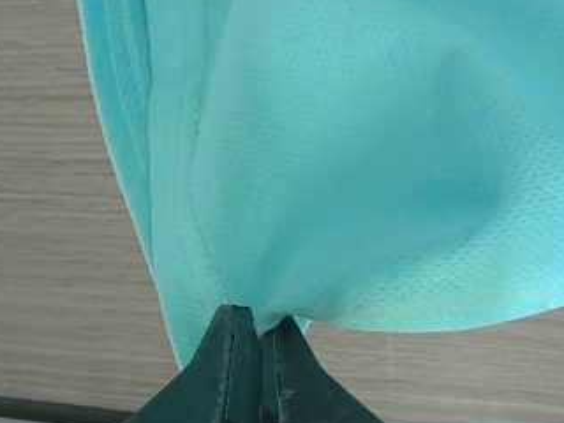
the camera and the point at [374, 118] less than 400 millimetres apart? yes
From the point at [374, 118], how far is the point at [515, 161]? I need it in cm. approx. 3.3 centimetres
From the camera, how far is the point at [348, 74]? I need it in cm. approx. 16.3 centimetres
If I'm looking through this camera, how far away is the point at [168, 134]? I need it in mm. approx. 204 millimetres
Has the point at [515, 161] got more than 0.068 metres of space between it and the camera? yes
